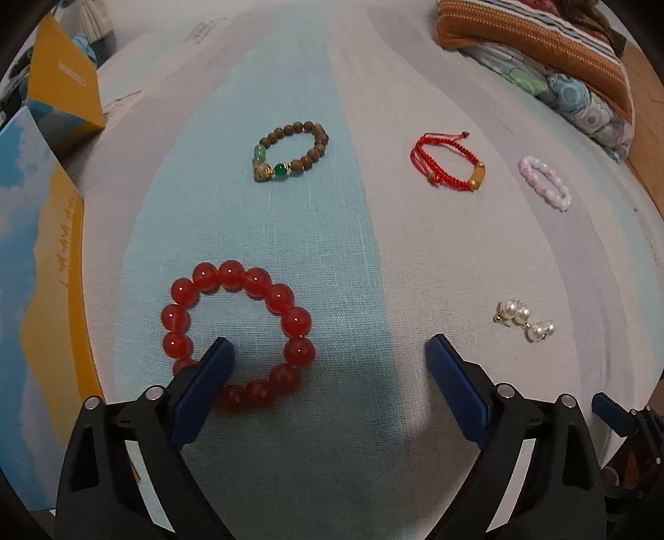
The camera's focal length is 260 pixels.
How far does the spot at 321,89 lie from the point of view of this shot?
a) 222 millimetres
b) 390 millimetres
c) 1202 millimetres
d) 685 millimetres
Answer:
a
I need to know if the spot at 204,273 is closer than 150 millimetres to the camera.
a) Yes
b) No
Answer:
a
ok so the spot at 215,180 and the spot at 284,68, which one is further away from the camera in this shot
a) the spot at 215,180
b) the spot at 284,68
Answer:
b
I need to know which is nearer the camera, the spot at 242,306 or the spot at 329,191.
a) the spot at 329,191
b) the spot at 242,306
Answer:
b
Quick one: depth of the spot at 272,480?
a) 30 millimetres
b) 50 millimetres
c) 18 millimetres
d) 84 millimetres
Answer:
d
